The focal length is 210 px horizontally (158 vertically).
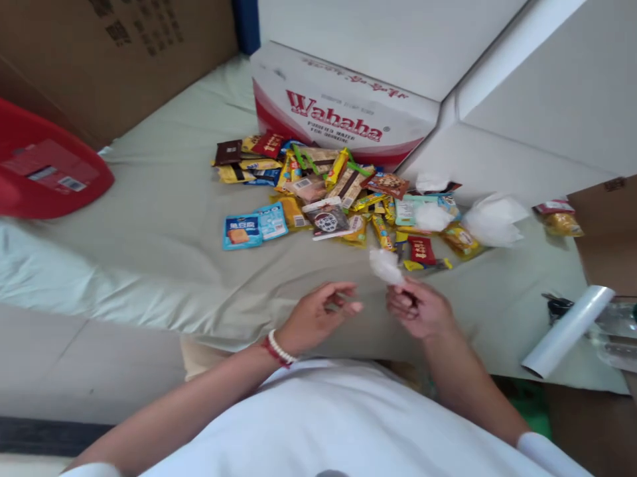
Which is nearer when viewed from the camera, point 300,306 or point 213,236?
point 300,306

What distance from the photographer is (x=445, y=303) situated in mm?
288

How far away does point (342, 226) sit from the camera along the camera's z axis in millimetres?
407

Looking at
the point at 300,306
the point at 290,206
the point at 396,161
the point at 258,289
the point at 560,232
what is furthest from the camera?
the point at 560,232

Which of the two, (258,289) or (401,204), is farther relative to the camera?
(401,204)

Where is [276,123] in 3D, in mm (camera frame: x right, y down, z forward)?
(-87, -317, 446)

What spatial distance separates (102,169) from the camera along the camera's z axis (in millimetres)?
366

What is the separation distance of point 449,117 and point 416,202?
0.199 metres

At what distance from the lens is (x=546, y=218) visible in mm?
564

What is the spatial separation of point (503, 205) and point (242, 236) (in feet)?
1.868

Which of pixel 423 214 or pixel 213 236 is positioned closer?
pixel 213 236

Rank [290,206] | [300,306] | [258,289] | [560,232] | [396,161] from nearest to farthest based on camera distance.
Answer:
1. [300,306]
2. [258,289]
3. [290,206]
4. [396,161]
5. [560,232]

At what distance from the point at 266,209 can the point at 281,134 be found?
23.4cm

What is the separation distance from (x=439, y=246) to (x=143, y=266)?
57.5cm

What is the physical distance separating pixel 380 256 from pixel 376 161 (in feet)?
1.096

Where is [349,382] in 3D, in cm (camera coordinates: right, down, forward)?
(3.9, 23.7, 25.8)

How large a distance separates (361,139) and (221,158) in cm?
28.8

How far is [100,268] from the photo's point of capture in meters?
0.349

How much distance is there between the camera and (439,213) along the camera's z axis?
1.429 ft

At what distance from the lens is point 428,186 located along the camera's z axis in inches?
17.79

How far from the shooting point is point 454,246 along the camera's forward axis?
467mm

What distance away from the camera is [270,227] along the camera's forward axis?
1.327ft

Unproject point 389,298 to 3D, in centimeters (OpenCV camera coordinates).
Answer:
(11.3, 12.6, 32.5)
